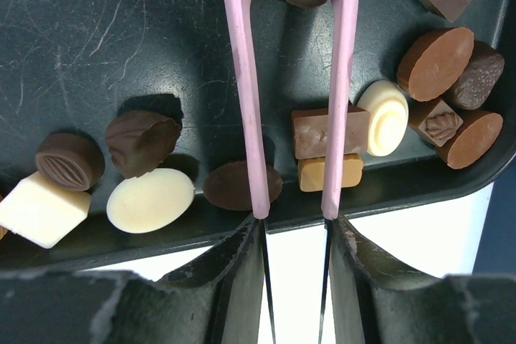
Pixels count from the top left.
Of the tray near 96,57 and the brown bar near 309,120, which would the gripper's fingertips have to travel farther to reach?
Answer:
the tray
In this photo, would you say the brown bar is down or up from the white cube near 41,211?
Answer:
up
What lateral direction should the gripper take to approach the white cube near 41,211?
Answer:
left
